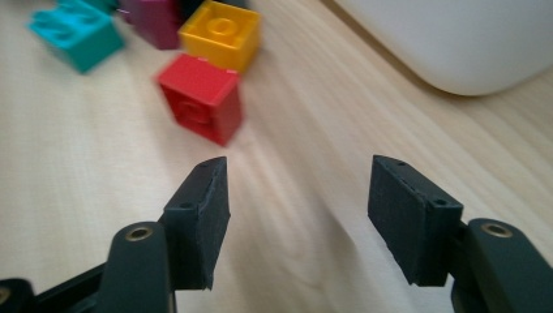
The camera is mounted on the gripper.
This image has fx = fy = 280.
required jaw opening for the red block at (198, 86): 4.1 centimetres
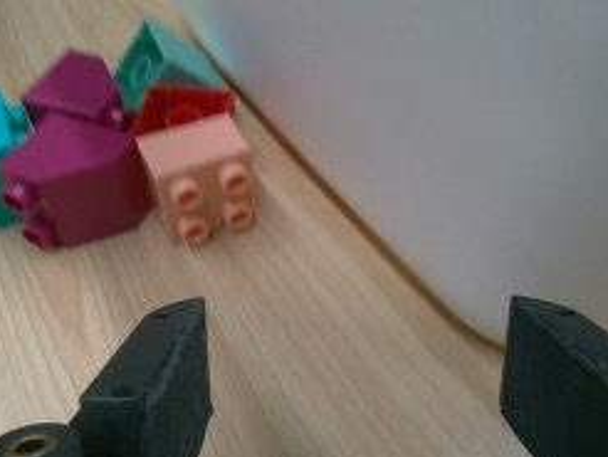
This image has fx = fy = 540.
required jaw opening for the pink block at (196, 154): 3.1 centimetres
